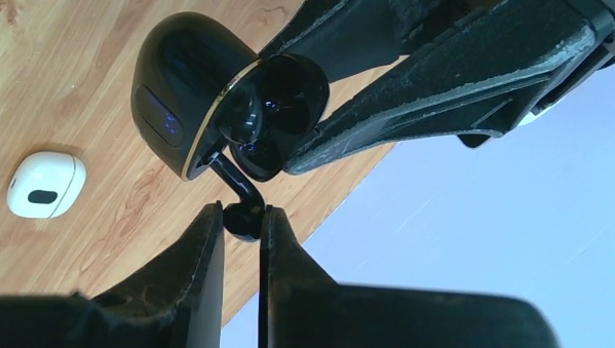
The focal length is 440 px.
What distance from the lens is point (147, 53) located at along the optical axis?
109 mm

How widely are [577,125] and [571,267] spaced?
15.8cm

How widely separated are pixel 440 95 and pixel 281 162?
46 mm

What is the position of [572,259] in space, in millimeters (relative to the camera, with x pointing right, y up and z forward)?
(285, -92, 515)

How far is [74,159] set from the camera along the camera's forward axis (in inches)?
11.39

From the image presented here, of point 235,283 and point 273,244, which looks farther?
point 235,283

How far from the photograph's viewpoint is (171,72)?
0.352 ft

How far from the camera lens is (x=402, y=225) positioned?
2.001 feet

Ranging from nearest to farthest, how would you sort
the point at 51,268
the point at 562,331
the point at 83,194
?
the point at 83,194
the point at 51,268
the point at 562,331

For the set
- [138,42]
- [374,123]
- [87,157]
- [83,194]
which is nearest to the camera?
[374,123]

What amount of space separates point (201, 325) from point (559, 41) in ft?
0.345

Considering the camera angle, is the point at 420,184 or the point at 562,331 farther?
the point at 420,184

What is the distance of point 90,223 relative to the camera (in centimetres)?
35.9

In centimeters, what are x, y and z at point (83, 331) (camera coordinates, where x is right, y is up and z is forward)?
(-2.0, -1.4, 3.7)

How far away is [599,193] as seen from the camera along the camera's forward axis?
51.2 centimetres

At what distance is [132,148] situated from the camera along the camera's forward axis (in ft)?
1.087

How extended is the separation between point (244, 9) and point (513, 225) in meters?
0.411

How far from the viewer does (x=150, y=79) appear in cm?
11.2

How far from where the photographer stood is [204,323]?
90 millimetres

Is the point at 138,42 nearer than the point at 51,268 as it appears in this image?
Yes

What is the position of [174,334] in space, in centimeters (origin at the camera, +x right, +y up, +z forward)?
(-1.9, -2.2, 6.0)

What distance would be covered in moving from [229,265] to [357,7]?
1.626 feet
